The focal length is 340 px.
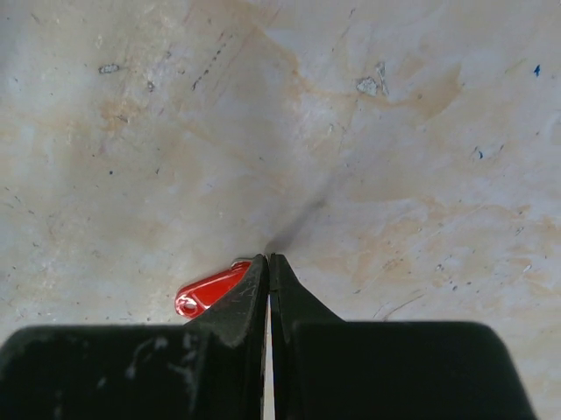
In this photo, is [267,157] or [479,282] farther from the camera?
[479,282]

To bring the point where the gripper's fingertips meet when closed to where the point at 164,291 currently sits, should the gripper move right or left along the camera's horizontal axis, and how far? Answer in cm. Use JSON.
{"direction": "left", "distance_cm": 5.0}

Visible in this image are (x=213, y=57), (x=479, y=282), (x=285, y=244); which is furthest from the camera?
(x=479, y=282)

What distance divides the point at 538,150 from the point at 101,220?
18.2 centimetres

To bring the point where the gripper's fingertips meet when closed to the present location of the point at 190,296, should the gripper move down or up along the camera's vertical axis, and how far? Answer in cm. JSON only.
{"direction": "down", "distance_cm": 1.9}

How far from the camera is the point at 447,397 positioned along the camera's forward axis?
0.098 ft

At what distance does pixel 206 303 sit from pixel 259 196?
6.1 centimetres

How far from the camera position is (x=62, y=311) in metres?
0.16

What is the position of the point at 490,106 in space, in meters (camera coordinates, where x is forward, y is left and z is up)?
(0.129, -0.080, 0.041)

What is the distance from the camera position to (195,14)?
10.2 centimetres

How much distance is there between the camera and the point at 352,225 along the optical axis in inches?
5.98

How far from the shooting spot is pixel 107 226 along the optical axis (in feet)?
0.45

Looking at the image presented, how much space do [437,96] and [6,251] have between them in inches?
7.06

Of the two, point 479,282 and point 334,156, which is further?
point 479,282

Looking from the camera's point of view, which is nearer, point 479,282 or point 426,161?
point 426,161

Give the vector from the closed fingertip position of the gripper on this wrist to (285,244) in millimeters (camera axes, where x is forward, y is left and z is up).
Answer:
(4, -6, 6)

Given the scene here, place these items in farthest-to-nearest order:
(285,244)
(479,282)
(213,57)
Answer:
(479,282) > (285,244) > (213,57)

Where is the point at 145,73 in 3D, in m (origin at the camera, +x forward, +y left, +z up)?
(0.109, 0.043, 0.045)

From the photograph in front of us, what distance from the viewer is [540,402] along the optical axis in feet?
0.87

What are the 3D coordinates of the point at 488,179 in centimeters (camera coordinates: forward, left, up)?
(14.8, -9.0, 1.4)

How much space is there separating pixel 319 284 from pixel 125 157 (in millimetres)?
104

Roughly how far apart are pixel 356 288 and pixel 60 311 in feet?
0.47

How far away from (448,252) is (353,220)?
56 mm

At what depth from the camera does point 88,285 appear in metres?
0.15

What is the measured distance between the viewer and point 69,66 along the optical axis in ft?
0.35

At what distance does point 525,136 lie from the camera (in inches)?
5.44

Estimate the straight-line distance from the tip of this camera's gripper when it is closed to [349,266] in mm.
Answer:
40
